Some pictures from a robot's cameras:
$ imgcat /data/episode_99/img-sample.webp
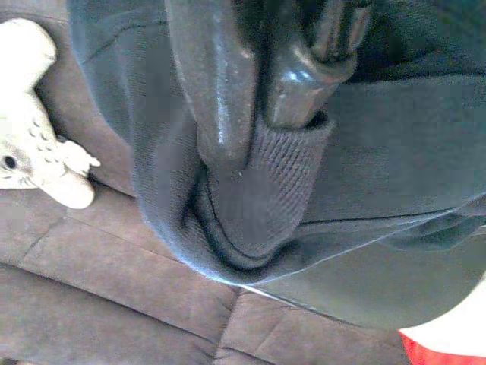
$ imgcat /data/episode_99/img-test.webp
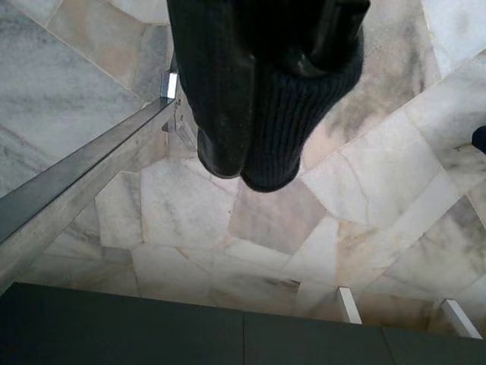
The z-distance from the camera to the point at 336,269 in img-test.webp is 97.1 cm.
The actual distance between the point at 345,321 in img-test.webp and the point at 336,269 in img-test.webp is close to 15.4 cm.
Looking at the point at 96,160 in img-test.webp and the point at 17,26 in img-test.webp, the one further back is the point at 17,26 in img-test.webp.
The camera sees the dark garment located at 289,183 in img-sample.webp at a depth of 6.6 cm.
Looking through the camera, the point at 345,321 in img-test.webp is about 92.1 cm away.
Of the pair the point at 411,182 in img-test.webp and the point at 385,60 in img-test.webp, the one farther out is the point at 411,182 in img-test.webp.
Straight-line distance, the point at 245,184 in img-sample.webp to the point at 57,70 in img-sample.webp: 67.5 cm.
